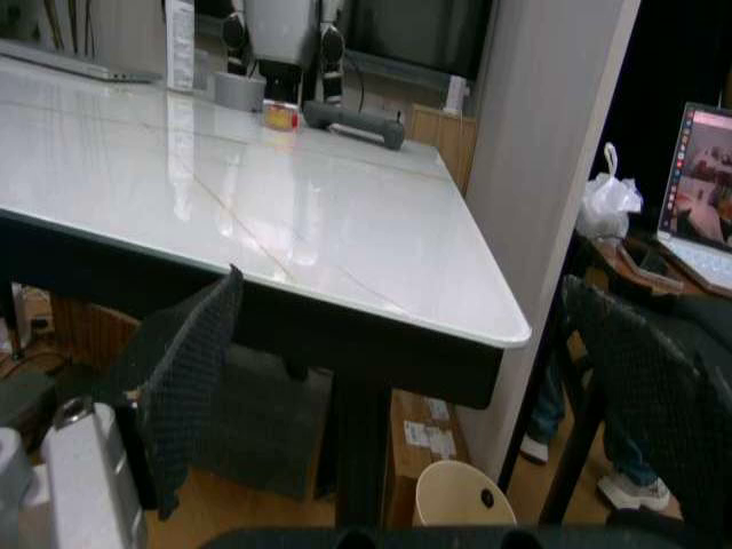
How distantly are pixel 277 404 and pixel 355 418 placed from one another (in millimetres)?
906

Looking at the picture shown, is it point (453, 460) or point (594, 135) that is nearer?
point (594, 135)

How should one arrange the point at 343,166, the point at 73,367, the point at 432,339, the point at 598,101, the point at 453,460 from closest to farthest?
1. the point at 432,339
2. the point at 343,166
3. the point at 598,101
4. the point at 453,460
5. the point at 73,367

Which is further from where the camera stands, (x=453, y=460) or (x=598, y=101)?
(x=453, y=460)

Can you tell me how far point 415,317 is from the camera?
218 mm

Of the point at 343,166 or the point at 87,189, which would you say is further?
the point at 343,166

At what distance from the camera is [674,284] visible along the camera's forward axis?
0.62 m

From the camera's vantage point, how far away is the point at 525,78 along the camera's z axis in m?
0.93

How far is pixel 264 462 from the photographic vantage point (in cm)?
102.1

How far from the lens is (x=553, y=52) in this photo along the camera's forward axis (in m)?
0.81

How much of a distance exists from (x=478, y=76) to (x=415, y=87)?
15.35 inches

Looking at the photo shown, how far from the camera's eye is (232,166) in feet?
1.32

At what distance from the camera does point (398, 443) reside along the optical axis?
0.99 metres

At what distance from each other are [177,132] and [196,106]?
0.23 metres

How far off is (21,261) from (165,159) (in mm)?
160

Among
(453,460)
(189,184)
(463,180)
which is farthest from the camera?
(463,180)

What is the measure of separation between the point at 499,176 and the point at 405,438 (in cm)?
59.8

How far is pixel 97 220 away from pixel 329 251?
152 millimetres

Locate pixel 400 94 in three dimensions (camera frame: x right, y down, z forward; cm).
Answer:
(24.1, -88.0, 240.7)

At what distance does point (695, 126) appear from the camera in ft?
2.73

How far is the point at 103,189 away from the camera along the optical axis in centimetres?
28.0

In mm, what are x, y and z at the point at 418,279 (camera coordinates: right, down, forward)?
(38, 3, 260)

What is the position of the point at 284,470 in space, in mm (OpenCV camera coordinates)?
(-221, 408, 1021)
